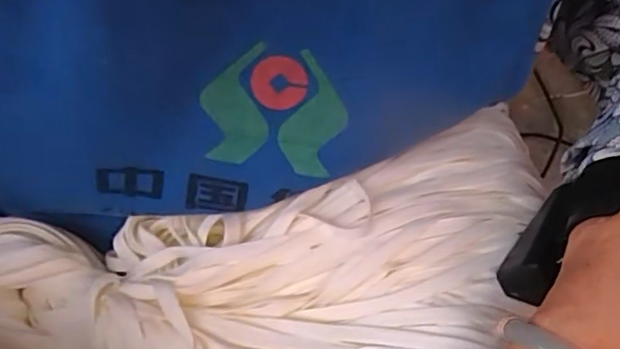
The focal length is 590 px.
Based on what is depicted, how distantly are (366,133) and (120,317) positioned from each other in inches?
5.93

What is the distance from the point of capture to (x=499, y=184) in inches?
13.12

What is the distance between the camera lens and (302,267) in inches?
11.96

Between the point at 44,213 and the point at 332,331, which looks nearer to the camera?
the point at 332,331

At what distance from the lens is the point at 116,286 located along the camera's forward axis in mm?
319

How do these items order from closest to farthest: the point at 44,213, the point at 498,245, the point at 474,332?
the point at 474,332, the point at 498,245, the point at 44,213

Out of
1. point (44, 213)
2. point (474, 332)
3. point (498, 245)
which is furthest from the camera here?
point (44, 213)

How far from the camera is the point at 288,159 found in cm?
29.9

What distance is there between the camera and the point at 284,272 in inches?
11.99

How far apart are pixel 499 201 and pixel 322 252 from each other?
0.347ft

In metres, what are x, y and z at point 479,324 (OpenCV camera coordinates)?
(0.087, 0.076, 0.287)

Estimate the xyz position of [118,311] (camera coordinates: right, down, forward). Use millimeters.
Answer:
(-92, 69, 306)

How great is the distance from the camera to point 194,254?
1.031 ft

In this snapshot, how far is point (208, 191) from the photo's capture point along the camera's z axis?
0.308 m

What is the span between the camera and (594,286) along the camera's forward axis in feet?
0.723

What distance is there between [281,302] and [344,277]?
34 millimetres

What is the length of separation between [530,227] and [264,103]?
0.511 feet

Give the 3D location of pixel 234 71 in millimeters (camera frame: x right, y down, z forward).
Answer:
(-31, -44, 279)

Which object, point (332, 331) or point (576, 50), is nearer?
point (332, 331)

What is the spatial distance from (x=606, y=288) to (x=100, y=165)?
232mm

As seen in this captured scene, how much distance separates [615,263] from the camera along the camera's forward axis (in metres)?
0.222

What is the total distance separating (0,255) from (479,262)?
238 millimetres
